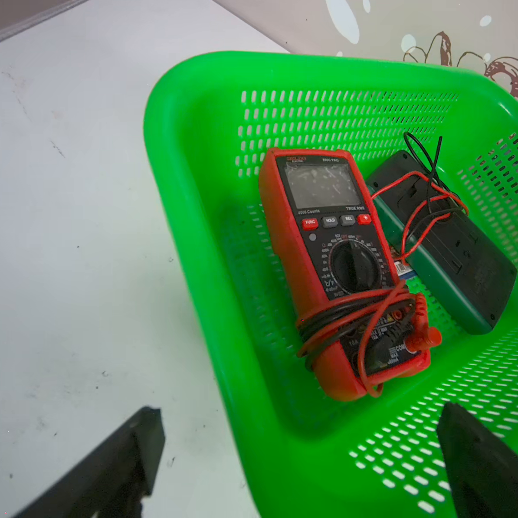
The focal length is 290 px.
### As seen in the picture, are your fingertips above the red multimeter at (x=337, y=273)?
Nope

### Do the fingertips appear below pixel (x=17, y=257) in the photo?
Yep

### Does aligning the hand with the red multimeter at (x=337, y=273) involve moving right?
Yep

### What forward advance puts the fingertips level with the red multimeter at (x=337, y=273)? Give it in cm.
Approximately 10.3 cm

